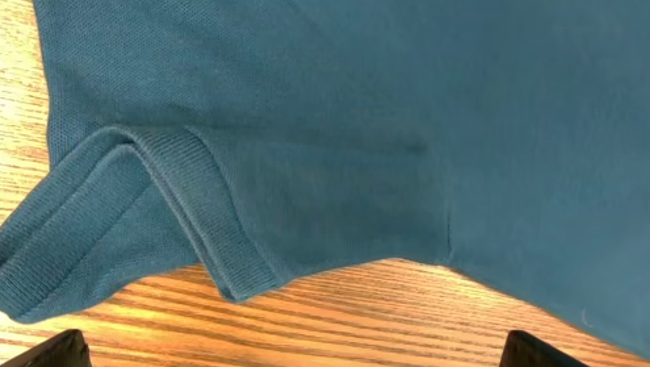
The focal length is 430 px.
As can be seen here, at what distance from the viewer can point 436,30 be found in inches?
8.26

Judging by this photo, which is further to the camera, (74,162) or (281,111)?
(281,111)

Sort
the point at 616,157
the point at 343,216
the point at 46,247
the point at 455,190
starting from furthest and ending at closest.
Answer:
the point at 616,157 → the point at 455,190 → the point at 343,216 → the point at 46,247

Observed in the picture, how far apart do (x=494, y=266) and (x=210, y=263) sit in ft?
0.494

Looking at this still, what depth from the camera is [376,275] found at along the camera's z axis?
20.8 cm

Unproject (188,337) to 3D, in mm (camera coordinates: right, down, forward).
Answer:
(-60, 67, 180)

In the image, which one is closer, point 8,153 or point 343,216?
point 8,153

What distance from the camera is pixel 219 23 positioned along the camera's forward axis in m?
0.176

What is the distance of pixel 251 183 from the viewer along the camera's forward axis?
6.75 inches

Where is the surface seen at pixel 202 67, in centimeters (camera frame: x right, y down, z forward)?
(-5.0, -4.7, 17.4)

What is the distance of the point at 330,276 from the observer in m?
0.200

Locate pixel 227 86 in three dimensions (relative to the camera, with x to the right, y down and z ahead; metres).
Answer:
(-0.041, -0.041, 0.178)

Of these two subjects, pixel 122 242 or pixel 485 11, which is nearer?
pixel 122 242

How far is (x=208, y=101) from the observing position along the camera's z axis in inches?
6.91

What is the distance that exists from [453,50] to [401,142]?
0.174 ft

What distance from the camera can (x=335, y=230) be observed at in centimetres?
19.2

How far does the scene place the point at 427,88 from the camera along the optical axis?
210mm

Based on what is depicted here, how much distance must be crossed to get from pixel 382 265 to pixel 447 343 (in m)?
0.060

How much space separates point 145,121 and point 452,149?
0.144 meters

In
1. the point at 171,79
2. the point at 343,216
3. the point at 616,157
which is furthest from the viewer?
the point at 616,157

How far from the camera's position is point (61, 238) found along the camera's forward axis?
147 mm

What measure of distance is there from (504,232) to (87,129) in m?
0.205

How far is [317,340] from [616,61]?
0.736 ft
